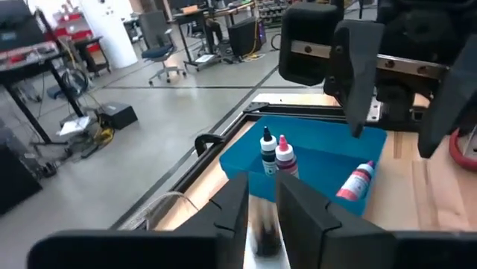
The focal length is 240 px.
To grab the white cap seen at (267, 145), do I steer left or right? Answer: right
How far left or right of the fingertips is the blue bin seen at (332, 152)? Answer: right by 17.9 centimeters
